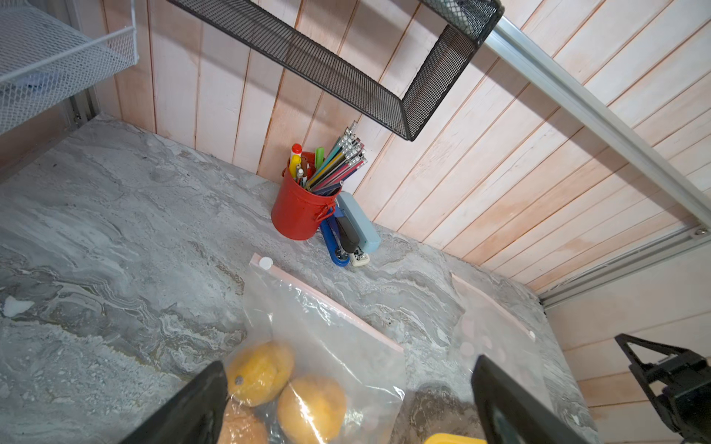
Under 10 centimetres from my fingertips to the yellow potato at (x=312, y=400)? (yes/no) No.
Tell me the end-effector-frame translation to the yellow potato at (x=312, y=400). Left: 3.7 centimetres, then down: 17.3 centimetres, then forward: 8.9 centimetres.
